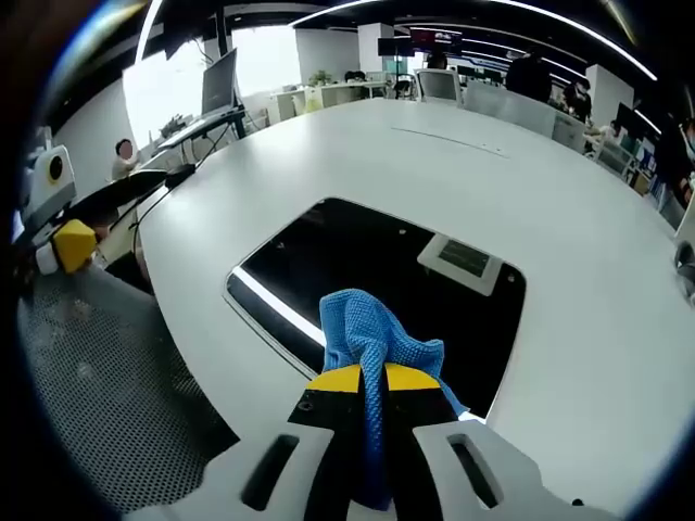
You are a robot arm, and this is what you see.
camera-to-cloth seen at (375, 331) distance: 4.6 inches.
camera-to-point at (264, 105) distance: 145.8 inches.
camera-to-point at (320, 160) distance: 14.3 inches.
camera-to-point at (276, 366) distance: 5.3 inches.
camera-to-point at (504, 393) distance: 4.2 inches.
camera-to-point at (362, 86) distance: 133.8 inches.
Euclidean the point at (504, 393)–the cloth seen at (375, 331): 3.8 inches.
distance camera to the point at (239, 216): 10.3 inches.
